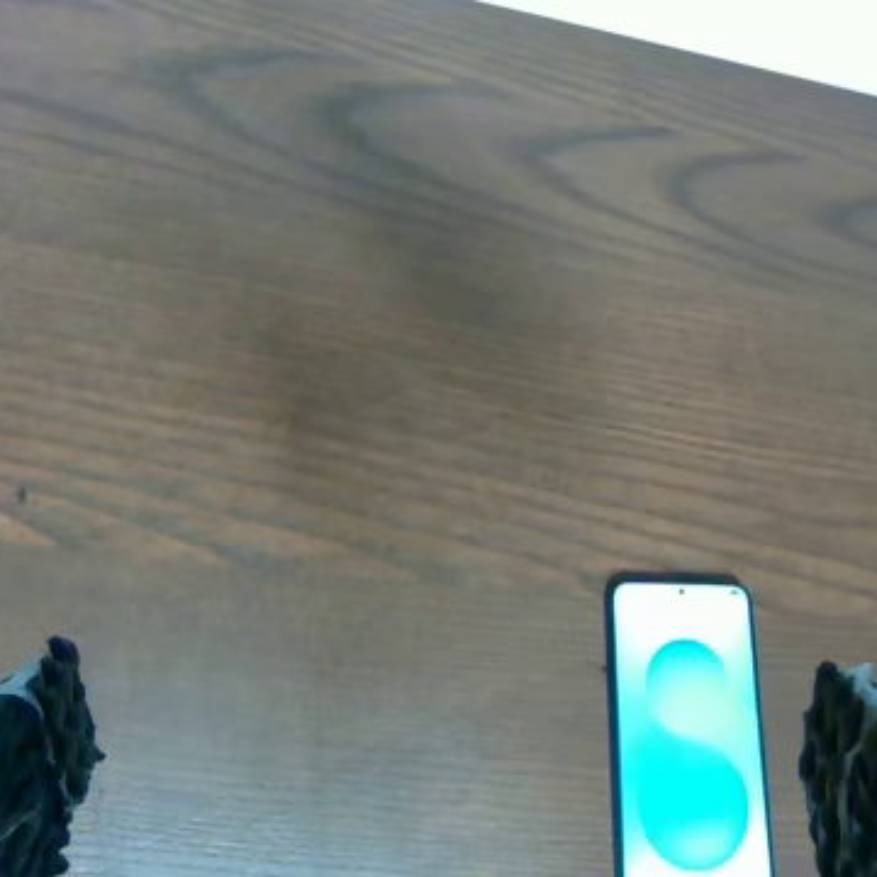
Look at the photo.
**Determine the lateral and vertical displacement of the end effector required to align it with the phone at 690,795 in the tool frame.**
You'd move 4.3 inches to the right and 9.3 inches down.

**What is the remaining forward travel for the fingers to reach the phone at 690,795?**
Estimated 7.3 inches.

